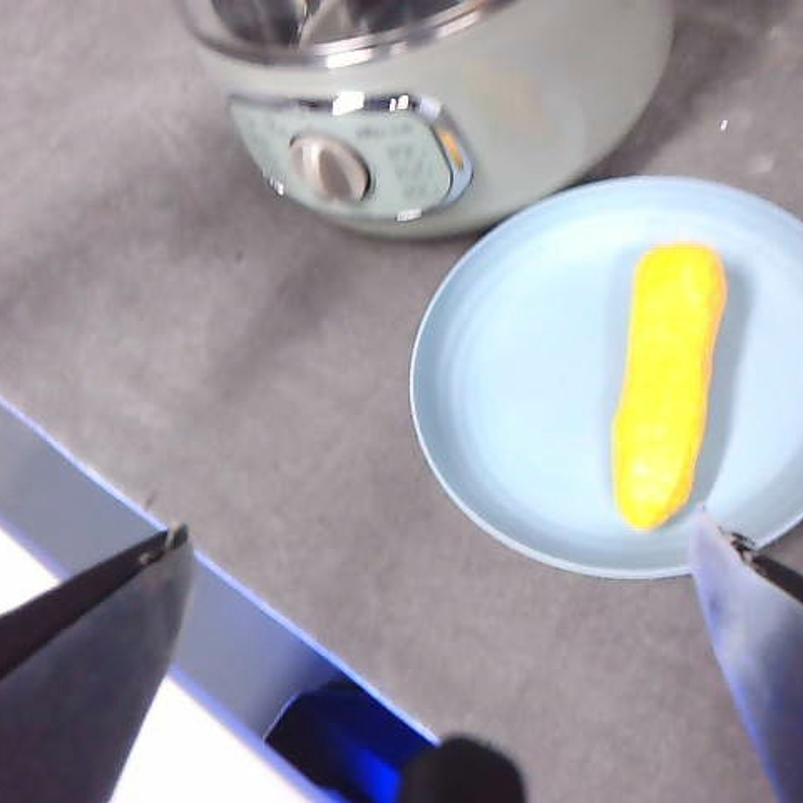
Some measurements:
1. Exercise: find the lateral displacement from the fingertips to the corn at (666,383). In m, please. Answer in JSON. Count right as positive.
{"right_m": 0.090}
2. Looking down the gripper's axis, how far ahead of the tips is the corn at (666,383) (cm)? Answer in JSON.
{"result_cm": 17.6}
